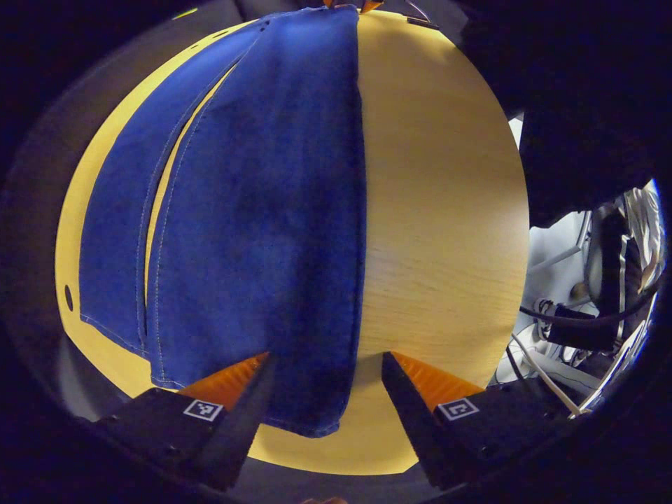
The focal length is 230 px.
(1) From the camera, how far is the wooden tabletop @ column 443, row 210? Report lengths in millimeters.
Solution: It's roughly 113 millimeters from the lens.
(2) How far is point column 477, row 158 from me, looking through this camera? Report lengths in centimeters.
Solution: About 11.1 centimeters.
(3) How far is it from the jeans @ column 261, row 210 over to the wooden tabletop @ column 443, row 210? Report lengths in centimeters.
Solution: About 10.5 centimeters.
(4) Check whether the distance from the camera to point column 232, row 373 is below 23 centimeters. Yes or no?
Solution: yes
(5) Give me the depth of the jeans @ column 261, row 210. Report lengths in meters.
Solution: I'd estimate 0.127 meters.
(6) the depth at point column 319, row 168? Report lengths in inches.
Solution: Roughly 4.9 inches.
